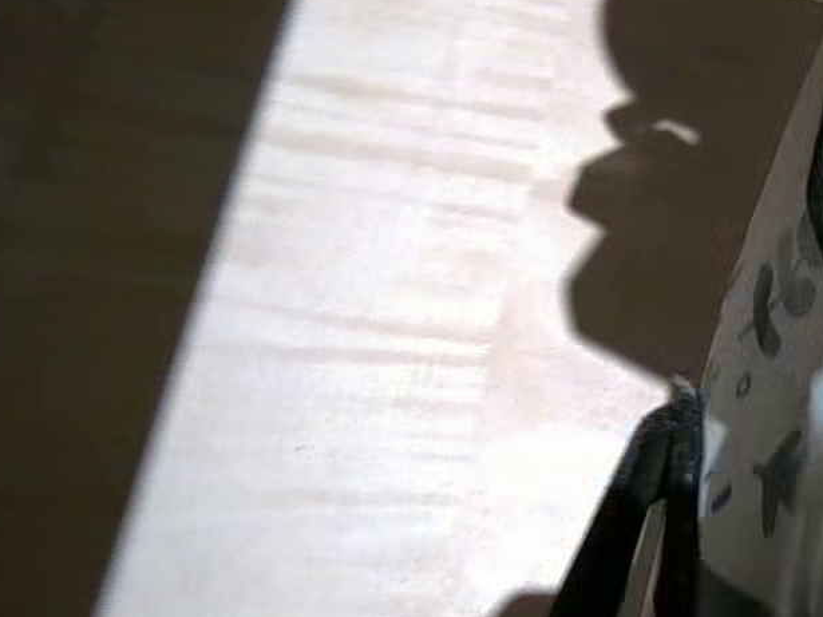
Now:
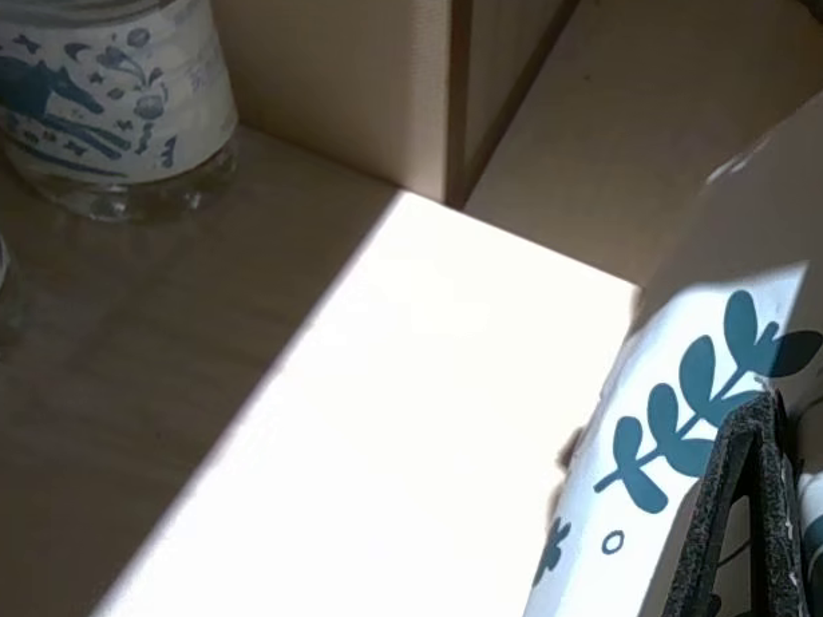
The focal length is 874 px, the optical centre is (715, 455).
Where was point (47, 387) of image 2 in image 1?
[5, 201]
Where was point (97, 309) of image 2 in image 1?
[24, 97]
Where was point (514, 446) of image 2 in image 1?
[542, 179]
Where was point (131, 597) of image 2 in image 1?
[181, 417]
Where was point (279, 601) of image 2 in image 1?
[335, 395]
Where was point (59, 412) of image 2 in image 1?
[30, 229]
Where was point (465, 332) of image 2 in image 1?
[453, 50]
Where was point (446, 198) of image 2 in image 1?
out of view
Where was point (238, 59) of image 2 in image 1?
out of view
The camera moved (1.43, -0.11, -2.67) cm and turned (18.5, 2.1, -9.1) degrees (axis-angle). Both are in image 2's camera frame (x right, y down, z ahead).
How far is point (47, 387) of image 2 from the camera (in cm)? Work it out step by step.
Match in image 1: (5, 201)
Lens distortion: too large to triangulate
Depth by eye ≈ 25.7 cm
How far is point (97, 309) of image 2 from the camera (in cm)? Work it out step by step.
Match in image 1: (24, 97)
Lens distortion: too large to triangulate
Depth by eye ≈ 27.3 cm
